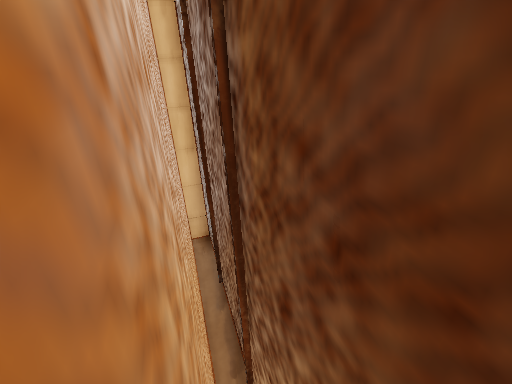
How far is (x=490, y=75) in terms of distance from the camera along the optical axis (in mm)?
131

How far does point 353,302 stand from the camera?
0.29 meters

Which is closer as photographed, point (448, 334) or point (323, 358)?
point (448, 334)

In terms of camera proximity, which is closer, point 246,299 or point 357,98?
point 357,98

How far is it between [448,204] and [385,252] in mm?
79

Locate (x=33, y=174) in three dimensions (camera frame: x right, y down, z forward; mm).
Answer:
(-58, -5, 65)

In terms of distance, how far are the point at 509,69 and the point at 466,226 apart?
3.50 inches

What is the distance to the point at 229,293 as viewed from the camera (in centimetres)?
172.6

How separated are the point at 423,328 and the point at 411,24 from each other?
228mm

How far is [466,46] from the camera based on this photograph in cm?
13.9

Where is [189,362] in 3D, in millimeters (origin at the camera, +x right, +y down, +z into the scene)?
(-94, 240, 350)

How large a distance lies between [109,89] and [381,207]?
23.3cm

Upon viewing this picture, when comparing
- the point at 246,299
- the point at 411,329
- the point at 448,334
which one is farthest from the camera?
the point at 246,299

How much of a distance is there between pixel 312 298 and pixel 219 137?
747 millimetres

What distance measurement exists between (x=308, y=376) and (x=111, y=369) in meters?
0.51

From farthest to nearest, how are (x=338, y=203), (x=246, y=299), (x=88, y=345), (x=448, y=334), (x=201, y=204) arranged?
(x=201, y=204), (x=246, y=299), (x=338, y=203), (x=448, y=334), (x=88, y=345)

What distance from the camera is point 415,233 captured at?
0.19 metres

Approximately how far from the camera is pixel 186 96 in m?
2.06

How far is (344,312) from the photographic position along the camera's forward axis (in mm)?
314

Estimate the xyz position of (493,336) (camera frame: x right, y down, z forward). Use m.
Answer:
(0.145, 0.088, 0.152)

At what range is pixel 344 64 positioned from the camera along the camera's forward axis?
9.28 inches

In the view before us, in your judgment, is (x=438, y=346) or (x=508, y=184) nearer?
(x=508, y=184)

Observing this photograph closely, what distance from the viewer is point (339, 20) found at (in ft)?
0.76
